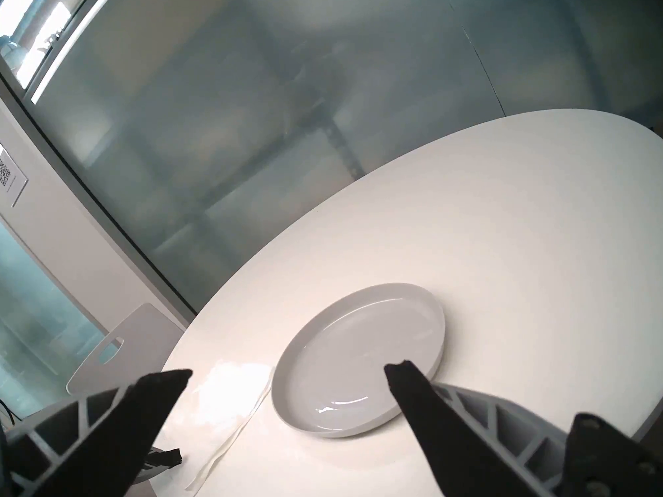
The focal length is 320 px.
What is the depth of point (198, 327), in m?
0.71
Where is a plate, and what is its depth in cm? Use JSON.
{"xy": [359, 358], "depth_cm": 31.3}
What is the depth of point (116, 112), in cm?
104.2
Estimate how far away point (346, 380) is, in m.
0.30
